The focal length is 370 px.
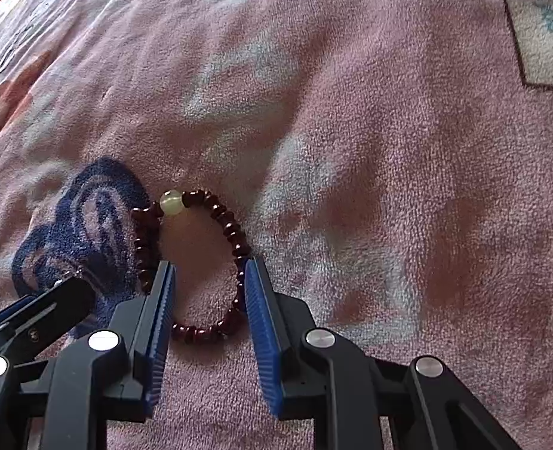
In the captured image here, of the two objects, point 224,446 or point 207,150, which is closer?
point 224,446

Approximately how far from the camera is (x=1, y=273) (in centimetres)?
19.7

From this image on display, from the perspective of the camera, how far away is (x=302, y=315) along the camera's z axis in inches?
3.52

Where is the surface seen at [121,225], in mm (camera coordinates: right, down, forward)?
(-77, 1, 173)

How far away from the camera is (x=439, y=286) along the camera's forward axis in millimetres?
108

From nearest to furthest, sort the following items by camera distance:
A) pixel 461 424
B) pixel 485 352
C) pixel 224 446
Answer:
1. pixel 461 424
2. pixel 485 352
3. pixel 224 446

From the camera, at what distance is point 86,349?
6.9 centimetres

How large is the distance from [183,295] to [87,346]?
0.265 ft

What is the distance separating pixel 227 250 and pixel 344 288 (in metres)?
0.05

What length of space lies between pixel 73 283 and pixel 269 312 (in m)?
0.10

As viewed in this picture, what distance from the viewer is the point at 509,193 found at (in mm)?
103

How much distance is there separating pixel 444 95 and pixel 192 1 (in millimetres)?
194

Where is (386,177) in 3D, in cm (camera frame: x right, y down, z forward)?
(3.9, -1.6, 12.4)

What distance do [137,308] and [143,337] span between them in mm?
15

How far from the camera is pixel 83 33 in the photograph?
29.3 cm

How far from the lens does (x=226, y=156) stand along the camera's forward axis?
6.31 inches

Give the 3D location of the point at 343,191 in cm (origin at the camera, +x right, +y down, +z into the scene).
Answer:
(2.4, -1.2, 13.1)

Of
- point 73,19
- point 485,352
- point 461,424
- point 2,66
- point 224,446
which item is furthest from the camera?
point 2,66

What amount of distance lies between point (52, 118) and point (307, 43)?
0.20 meters

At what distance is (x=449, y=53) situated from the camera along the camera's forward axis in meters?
0.12

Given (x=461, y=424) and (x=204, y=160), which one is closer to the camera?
(x=461, y=424)

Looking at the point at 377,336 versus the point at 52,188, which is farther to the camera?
the point at 52,188

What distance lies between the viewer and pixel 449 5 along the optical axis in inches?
5.19
